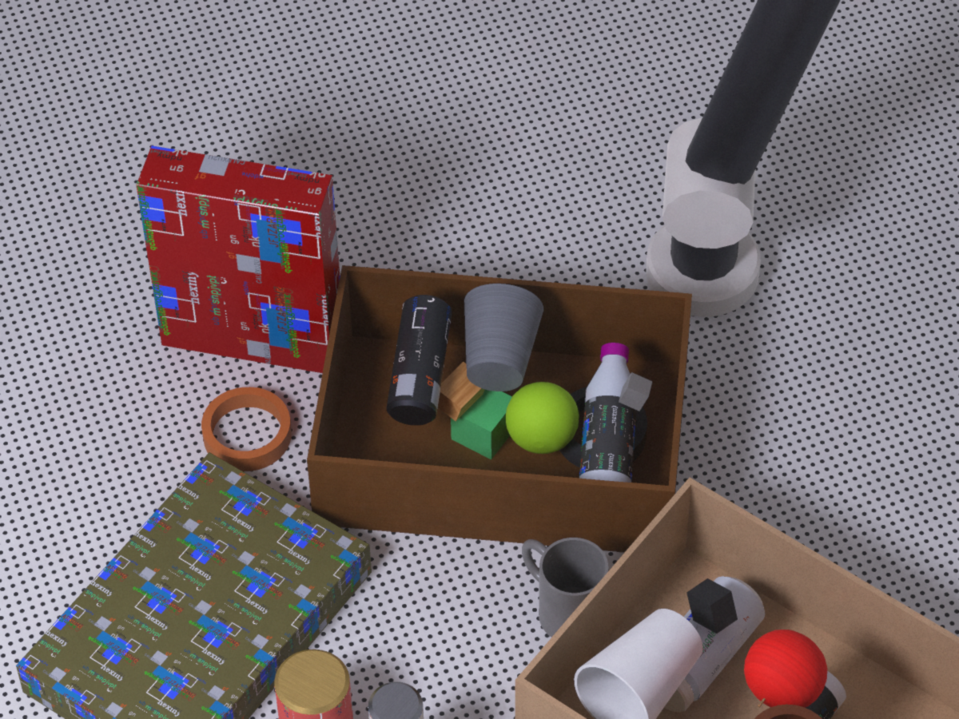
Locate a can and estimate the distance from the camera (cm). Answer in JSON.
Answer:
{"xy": [419, 360], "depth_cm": 305.0}

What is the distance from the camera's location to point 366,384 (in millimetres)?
3199

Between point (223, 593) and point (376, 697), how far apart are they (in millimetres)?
249

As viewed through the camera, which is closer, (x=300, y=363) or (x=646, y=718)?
(x=646, y=718)

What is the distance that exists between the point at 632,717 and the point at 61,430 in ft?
2.408

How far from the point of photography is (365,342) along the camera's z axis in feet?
10.612

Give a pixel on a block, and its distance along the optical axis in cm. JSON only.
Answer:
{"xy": [483, 424], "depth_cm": 310.1}

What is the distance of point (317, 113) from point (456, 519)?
63.0 centimetres

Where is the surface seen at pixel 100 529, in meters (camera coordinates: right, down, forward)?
(-0.403, 0.181, 3.090)

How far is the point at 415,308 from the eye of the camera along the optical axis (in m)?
3.082

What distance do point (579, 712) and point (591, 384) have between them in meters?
0.364

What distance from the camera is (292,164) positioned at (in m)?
3.398

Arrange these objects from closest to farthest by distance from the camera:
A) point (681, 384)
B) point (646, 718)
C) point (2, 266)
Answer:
point (646, 718), point (681, 384), point (2, 266)

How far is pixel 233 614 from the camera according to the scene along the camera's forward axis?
9.710 ft

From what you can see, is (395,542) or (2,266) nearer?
(395,542)

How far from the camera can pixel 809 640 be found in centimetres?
282.3

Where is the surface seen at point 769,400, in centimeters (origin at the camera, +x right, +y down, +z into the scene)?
(31.8, 4.5, 318.4)

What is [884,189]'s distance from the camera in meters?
3.366

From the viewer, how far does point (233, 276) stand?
10.194ft
